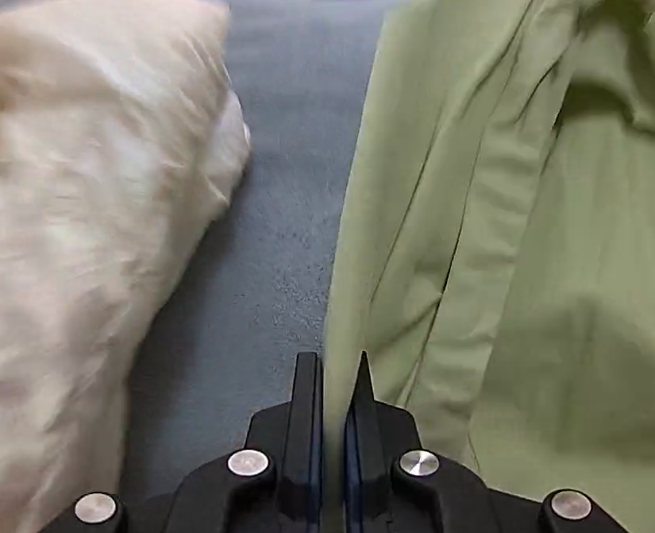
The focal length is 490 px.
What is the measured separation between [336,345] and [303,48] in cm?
35.6

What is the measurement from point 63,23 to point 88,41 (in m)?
0.025

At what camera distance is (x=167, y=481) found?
0.182 m

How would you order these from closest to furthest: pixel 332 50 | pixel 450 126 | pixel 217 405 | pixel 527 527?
pixel 527 527 < pixel 450 126 < pixel 217 405 < pixel 332 50

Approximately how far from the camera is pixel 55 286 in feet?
0.436

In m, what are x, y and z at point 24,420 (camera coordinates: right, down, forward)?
(-0.086, 0.045, 0.115)

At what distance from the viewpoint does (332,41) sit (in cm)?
40.4

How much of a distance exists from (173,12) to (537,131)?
172 millimetres

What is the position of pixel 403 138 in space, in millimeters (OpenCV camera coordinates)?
(21, -34, 128)

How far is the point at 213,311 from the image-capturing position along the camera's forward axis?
23.5cm

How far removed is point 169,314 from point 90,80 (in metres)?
0.119

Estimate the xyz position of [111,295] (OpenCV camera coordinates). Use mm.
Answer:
(-71, 10, 149)

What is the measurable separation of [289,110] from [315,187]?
79 millimetres

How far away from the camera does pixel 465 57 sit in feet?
0.445

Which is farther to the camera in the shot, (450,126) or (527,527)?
(450,126)

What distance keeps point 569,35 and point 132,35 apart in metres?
0.176

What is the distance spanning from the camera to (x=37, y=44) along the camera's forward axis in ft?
0.548

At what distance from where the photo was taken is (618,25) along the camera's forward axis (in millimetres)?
157

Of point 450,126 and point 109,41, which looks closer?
point 450,126

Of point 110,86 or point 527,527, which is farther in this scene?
point 110,86

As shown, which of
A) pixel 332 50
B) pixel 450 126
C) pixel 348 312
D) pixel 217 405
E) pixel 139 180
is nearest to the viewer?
pixel 348 312

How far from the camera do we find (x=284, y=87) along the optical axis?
354 millimetres

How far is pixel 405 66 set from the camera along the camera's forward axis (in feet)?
0.437
